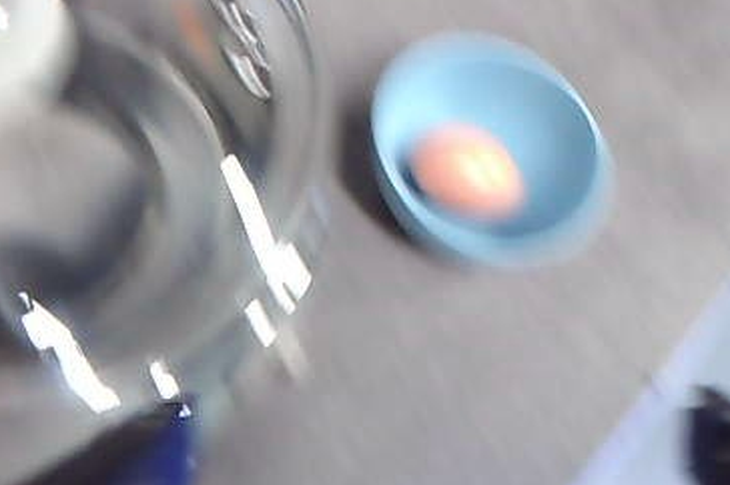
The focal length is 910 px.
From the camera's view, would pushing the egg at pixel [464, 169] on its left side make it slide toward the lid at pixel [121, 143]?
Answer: No.
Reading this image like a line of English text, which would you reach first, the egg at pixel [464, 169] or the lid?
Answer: The lid.
